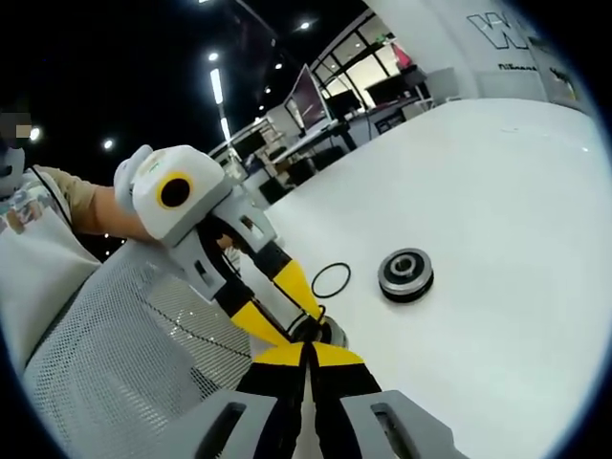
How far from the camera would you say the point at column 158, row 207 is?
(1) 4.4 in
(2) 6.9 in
1
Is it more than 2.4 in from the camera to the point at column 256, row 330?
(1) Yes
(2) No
1
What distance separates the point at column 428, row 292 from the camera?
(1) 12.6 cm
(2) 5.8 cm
1
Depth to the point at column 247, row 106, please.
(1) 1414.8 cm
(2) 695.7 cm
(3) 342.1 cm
3
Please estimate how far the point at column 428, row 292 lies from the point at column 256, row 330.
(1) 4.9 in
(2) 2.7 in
1
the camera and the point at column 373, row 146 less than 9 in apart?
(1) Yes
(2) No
2
